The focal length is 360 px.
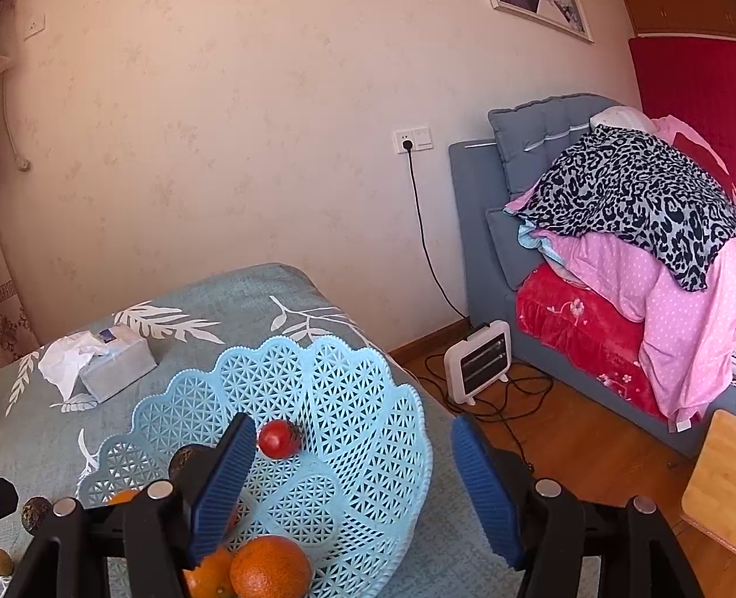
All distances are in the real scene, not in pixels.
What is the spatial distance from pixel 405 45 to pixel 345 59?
27.4 cm

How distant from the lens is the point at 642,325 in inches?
32.97

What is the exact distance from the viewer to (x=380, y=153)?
1249 millimetres

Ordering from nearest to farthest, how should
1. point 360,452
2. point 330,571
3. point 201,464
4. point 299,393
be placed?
1. point 201,464
2. point 330,571
3. point 360,452
4. point 299,393

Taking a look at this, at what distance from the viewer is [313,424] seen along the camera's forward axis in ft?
0.740

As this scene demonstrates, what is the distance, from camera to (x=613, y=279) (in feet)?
3.032

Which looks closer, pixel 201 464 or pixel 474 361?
pixel 201 464

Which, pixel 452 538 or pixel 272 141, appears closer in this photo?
pixel 452 538

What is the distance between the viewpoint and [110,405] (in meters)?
0.302

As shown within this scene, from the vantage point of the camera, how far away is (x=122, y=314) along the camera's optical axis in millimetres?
488

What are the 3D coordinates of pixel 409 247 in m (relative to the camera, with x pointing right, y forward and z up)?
(0.169, 1.417, 0.210)

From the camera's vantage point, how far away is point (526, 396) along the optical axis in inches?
47.83

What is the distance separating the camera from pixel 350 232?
4.214ft

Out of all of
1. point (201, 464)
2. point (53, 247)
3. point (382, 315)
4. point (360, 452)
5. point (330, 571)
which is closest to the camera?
point (201, 464)

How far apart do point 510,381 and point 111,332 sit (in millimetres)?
1331

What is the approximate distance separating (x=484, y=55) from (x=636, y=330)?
1.322 metres

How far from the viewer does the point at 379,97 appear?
1180 mm

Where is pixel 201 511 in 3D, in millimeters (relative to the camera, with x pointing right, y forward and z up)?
(-37, 63, -47)

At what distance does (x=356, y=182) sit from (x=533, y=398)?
3.363ft

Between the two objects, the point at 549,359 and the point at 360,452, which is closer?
the point at 360,452

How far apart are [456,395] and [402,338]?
382mm

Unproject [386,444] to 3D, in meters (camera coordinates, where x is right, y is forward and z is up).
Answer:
(0.010, 0.178, -0.077)

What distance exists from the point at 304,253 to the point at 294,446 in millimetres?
1059
